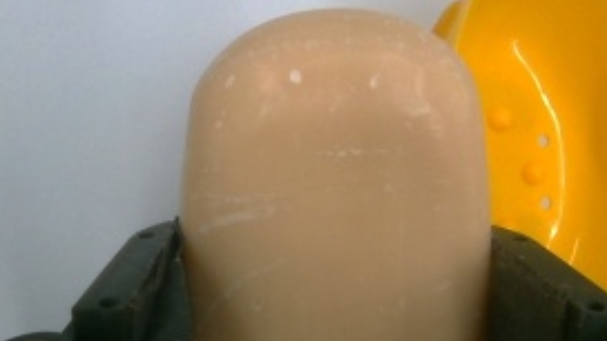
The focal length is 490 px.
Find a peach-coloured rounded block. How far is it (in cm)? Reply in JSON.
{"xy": [333, 246], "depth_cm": 7.3}
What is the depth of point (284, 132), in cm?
7.0
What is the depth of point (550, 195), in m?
0.178
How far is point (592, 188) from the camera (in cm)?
17.2
